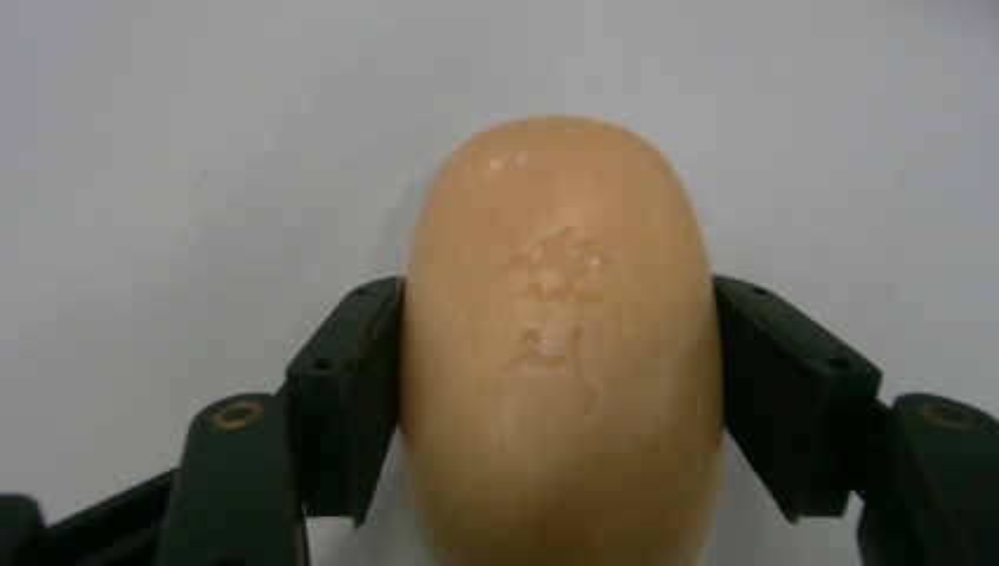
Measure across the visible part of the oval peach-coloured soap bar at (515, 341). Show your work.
Real size ≈ 5.2 cm
Endpoints: (404, 341), (717, 341)
Size in the image = 717 - 404 = 313 px
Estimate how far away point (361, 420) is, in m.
0.071
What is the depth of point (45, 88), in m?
0.144
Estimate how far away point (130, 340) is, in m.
0.118
